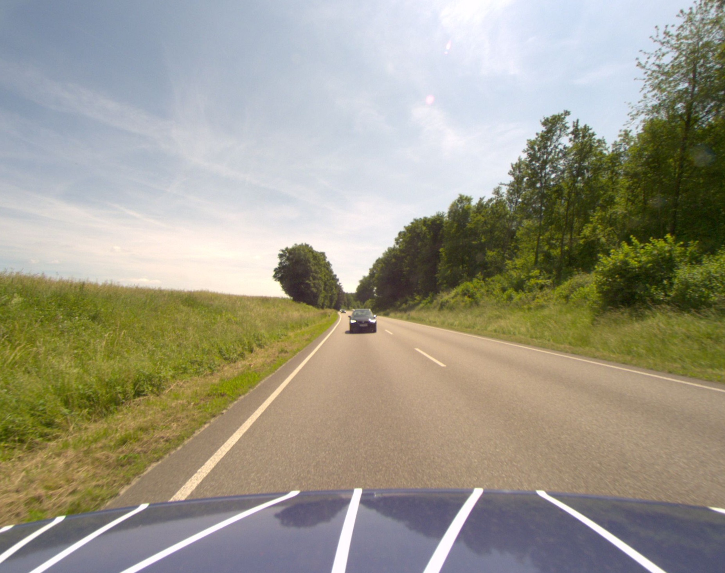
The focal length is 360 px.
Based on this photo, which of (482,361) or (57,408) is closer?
(57,408)

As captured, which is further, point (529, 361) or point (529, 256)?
point (529, 256)

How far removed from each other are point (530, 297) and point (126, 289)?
83.5ft

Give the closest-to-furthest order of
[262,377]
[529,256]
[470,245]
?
1. [262,377]
2. [529,256]
3. [470,245]

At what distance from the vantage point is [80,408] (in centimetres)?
523

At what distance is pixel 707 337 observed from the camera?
33.7 feet

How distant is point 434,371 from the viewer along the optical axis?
9149 millimetres

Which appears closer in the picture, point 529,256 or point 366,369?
point 366,369

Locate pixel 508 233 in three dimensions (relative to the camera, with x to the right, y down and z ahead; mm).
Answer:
(22118, -7898, 54827)

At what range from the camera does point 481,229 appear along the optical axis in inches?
2532

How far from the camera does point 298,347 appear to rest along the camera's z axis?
15.0 m

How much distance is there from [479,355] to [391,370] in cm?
405

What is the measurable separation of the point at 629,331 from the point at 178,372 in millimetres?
15118

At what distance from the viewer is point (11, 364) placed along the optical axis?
262 inches

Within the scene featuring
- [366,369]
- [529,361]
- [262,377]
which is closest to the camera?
[262,377]

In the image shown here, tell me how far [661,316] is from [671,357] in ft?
15.7

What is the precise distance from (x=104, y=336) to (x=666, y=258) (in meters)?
21.3

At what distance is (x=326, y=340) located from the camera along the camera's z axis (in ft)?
61.2

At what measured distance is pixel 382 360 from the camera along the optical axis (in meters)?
11.2

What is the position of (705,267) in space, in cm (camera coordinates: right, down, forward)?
(1339, -72, 1415)

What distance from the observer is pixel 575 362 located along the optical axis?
996cm

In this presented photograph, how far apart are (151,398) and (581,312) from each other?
19.4 m

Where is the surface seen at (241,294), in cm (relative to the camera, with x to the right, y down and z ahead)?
(-1338, 92, 3912)
